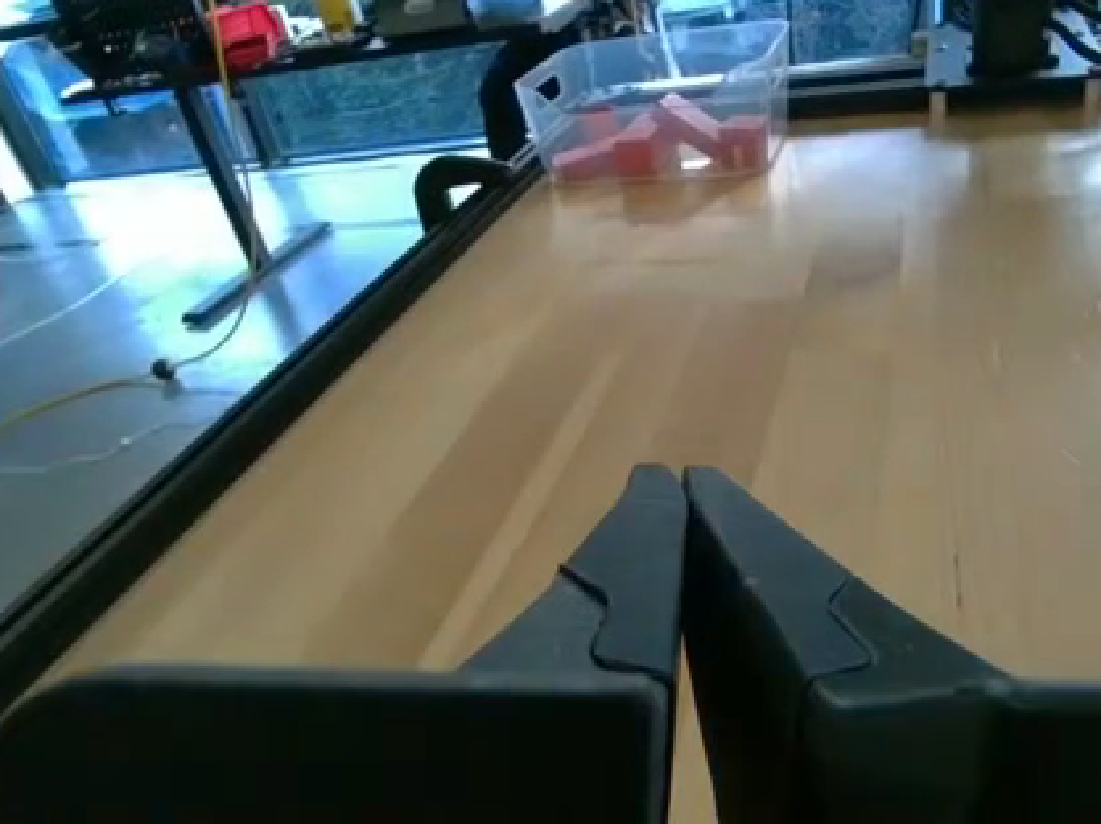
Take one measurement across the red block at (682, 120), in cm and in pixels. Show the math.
Actual size ≈ 5.1 cm
Edges: (658, 108), (719, 138)
Size in pixels = sqrt((719 - 658)^2 + (138 - 108)^2) = 68 px
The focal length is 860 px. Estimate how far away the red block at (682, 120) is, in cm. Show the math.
Distance from the camera = focal length * actual size / size in pixels = 860 * 5.1 / 68 = 64.5 cm
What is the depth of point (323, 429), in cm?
42.6
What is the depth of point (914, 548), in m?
0.287
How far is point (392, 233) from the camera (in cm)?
321.2
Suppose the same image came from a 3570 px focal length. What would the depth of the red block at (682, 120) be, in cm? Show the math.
Distance from the camera = focal length * actual size / size in pixels = 3570 * 5.1 / 68 = 267.8 cm
